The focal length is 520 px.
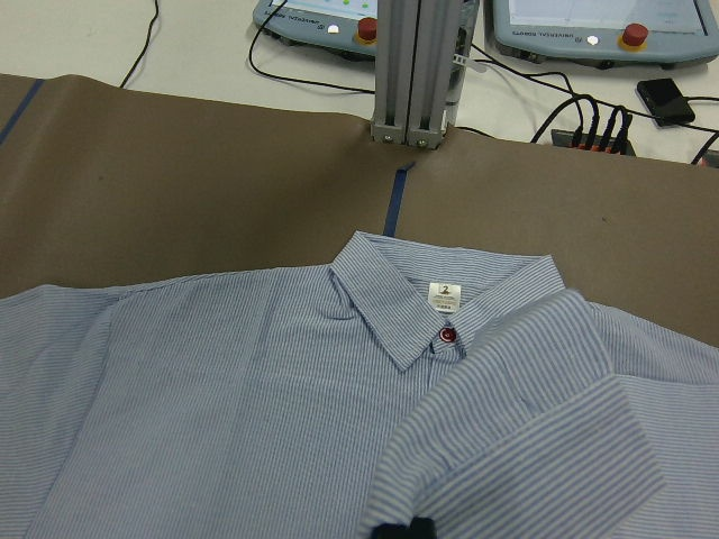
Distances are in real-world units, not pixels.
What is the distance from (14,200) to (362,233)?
12.71 inches

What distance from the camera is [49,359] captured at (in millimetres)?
396

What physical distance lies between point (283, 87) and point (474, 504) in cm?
62.9

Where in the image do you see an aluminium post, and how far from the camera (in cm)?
(416, 67), 42.1 cm

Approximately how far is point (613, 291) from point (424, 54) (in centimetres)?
24.6

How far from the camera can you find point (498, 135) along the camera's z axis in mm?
639

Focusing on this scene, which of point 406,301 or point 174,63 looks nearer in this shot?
point 406,301

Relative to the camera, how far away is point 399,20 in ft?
1.277

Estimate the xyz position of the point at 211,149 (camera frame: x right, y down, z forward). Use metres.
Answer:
(-0.145, -0.115, 0.504)

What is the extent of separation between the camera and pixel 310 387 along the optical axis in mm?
387

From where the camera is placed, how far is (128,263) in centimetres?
44.4

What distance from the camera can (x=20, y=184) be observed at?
485 millimetres

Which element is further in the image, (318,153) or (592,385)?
(318,153)

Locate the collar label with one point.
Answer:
[445,294]

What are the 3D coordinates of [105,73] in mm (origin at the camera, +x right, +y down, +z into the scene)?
(-348, -265, 705)

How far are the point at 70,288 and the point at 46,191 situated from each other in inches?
4.90

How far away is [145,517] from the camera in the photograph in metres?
0.346

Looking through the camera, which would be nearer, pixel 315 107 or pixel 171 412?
pixel 171 412

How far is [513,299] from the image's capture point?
0.411 meters
